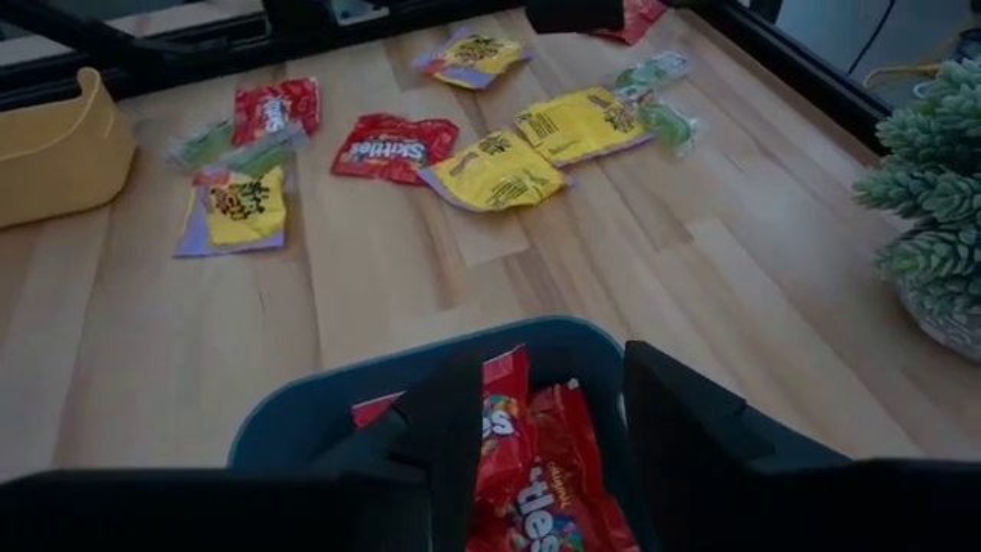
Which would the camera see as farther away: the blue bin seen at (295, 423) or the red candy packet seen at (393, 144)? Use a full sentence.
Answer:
Of the blue bin seen at (295, 423) and the red candy packet seen at (393, 144), the one farther from the camera is the red candy packet.
